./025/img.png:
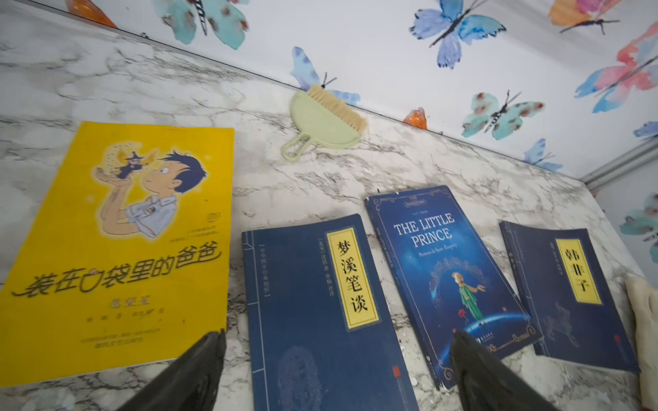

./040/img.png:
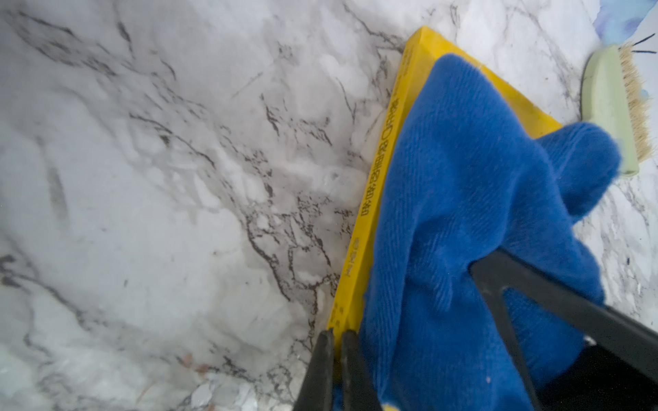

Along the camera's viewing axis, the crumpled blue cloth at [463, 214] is 9.0 cm out.
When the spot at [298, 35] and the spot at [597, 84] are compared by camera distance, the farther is the spot at [597, 84].
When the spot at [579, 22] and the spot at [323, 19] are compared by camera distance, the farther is the spot at [579, 22].
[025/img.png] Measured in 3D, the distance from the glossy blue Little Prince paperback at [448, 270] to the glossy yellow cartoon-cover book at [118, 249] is 33.2 cm.
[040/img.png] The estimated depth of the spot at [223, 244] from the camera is 8.9 cm.
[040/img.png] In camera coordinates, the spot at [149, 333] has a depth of 8.0 cm.
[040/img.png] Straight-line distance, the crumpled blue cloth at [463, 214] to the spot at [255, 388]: 10.5 cm.
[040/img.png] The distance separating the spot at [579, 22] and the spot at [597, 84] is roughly 5.4 cm.
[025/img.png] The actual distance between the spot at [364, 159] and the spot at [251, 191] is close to 17.7 cm.
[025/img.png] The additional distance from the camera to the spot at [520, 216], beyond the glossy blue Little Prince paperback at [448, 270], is 13.7 cm.
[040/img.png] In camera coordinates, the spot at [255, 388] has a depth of 9.3 cm.
